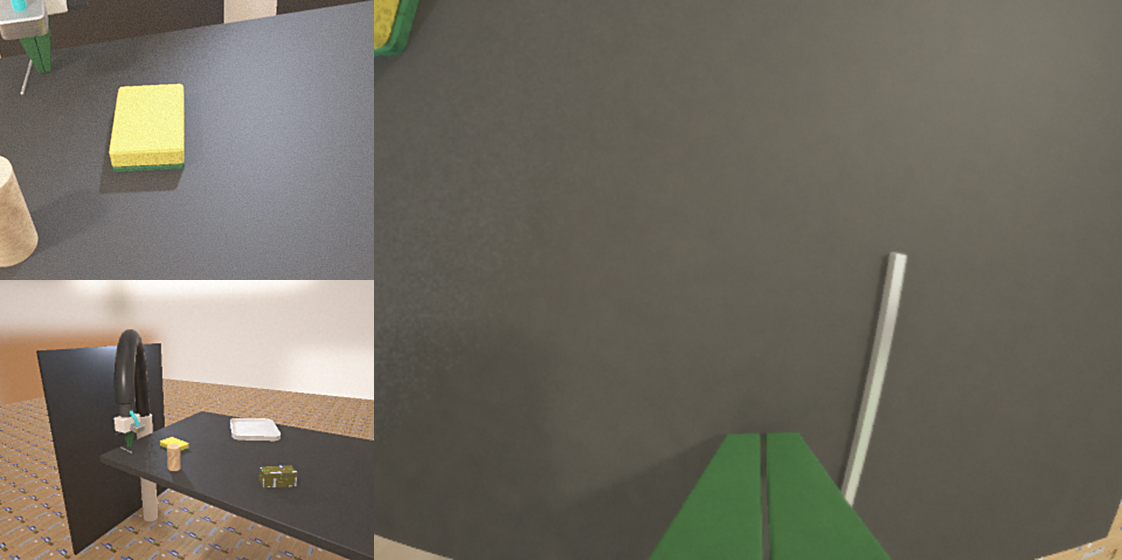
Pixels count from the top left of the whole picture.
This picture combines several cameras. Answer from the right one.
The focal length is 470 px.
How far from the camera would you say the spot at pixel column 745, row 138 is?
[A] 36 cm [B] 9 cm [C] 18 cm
B

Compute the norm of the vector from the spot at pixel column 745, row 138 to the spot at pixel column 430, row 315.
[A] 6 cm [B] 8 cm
B

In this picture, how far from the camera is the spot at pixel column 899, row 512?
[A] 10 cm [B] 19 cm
A

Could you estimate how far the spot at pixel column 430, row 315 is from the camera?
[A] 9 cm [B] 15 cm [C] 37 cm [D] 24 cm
A

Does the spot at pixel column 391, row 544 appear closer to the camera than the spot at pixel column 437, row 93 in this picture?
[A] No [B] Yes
A

